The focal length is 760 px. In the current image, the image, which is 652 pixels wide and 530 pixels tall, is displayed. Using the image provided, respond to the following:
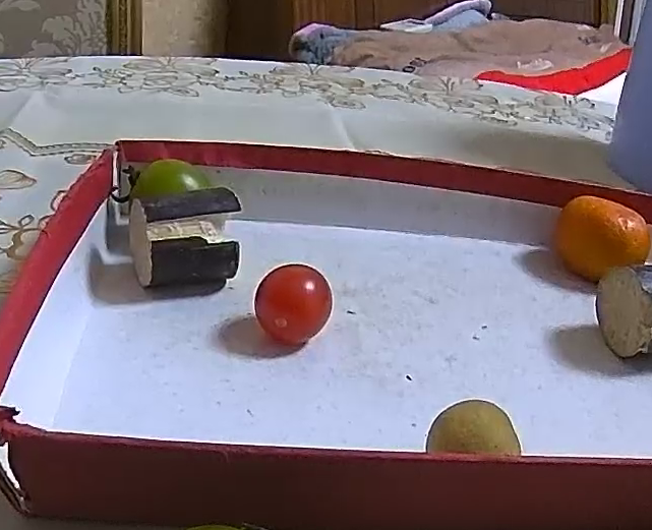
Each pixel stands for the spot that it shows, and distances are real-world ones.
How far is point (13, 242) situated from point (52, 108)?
8.07 inches

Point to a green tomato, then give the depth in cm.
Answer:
[168,179], 29.7 cm

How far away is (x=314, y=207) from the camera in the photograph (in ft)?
1.119

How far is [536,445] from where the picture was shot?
0.741 ft

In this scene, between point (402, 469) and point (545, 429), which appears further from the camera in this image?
point (545, 429)

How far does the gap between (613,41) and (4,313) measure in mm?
2095

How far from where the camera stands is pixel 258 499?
6.58 inches

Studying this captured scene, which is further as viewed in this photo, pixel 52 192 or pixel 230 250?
pixel 52 192

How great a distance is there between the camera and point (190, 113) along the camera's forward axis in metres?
0.495

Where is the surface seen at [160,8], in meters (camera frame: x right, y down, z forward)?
(-0.252, -0.422, 1.169)

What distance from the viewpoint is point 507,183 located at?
349 mm

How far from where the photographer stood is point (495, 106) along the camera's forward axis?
0.639 meters

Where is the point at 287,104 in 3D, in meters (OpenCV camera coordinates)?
(-0.025, -0.116, 0.540)

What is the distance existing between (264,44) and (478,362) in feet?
3.604

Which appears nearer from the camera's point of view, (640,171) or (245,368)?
(245,368)

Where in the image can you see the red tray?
[469,491]

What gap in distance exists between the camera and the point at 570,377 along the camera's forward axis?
10.29 inches

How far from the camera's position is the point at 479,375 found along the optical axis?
0.256 meters

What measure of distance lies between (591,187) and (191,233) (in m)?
0.201
